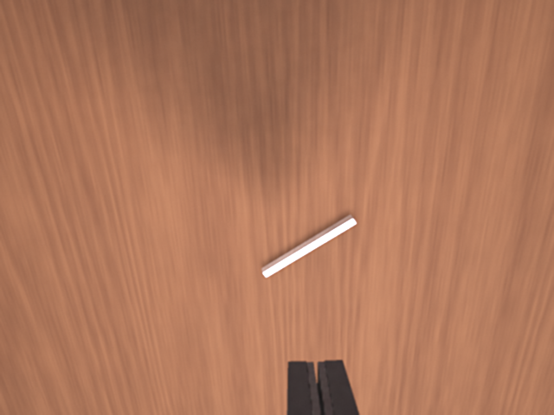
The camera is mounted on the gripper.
> Distance from camera to the spot at column 381, row 282: does it exceed 50 centimetres? Answer yes or no.
no
> How much distance separates the camera from the spot at column 210, row 230?
about 19.2 centimetres
> From the camera, how far is the spot at column 125, row 264?
about 20.0 centimetres
> Tell me the distance from the viewpoint to the spot at column 55, row 381.
about 23.2 centimetres
> How far off is the spot at column 204, row 183 from whoever took this picture?
about 18.3 centimetres
> Give the 3D distance separating the spot at column 55, row 381 and the spot at column 125, row 264.
about 10.5 centimetres
> Checking: how far is the spot at column 381, row 282 from the spot at column 550, row 179?
about 9.9 centimetres
> How far into the scene is the spot at column 315, row 297, counting from the camera?
about 20.6 centimetres
